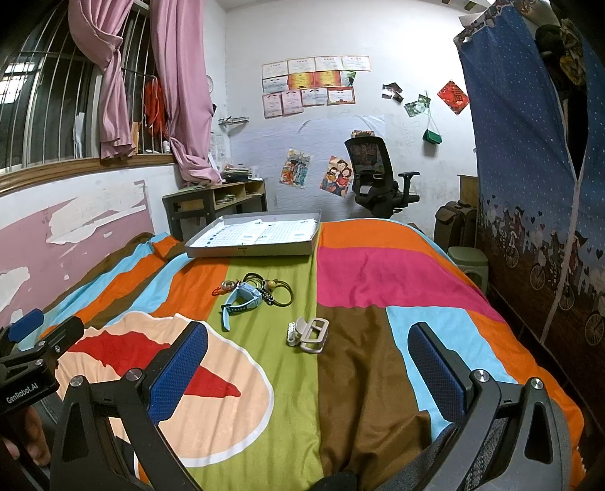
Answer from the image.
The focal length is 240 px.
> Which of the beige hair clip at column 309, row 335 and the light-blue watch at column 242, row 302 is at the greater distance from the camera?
The light-blue watch, I'd say.
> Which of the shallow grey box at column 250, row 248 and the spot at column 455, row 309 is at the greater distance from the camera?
The shallow grey box at column 250, row 248, I'd say.
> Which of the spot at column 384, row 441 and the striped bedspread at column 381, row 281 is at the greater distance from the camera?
The striped bedspread at column 381, row 281, I'd say.
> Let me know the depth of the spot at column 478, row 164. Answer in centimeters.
Looks like 99.4 cm.
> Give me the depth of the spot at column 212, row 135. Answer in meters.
Depth: 2.002 m.
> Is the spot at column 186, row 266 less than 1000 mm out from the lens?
Yes.
